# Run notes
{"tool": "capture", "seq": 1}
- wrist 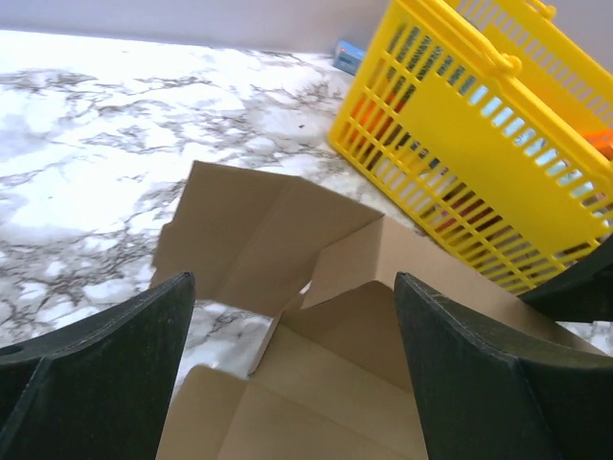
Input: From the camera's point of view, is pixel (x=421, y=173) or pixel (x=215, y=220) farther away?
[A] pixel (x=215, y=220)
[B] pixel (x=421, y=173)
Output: B
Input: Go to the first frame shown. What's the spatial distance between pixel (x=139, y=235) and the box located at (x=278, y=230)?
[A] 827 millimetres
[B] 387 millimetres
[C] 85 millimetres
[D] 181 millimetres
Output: D
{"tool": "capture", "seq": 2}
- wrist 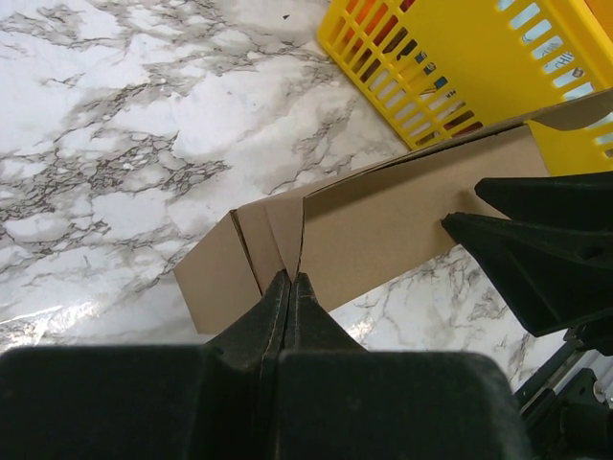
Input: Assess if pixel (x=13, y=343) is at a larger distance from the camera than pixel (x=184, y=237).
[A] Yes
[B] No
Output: B
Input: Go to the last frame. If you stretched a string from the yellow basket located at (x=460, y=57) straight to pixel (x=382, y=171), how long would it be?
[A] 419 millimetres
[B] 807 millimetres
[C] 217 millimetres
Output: C
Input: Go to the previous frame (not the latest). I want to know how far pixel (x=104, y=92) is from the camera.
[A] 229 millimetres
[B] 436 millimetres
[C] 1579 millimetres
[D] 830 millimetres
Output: B
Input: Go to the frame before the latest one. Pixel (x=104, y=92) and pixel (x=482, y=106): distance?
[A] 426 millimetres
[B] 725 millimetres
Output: A
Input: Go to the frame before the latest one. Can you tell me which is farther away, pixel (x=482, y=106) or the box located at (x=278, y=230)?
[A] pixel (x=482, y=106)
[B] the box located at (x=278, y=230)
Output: A
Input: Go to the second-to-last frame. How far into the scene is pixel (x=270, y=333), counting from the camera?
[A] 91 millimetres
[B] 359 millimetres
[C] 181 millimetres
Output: B
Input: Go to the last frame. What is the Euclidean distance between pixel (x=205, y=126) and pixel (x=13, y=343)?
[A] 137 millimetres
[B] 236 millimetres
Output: B
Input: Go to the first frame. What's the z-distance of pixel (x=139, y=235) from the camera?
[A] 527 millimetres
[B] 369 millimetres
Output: B
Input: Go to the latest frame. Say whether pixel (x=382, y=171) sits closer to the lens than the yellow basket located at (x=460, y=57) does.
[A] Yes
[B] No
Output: A
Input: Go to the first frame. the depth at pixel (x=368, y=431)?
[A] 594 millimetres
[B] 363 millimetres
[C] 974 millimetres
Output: B
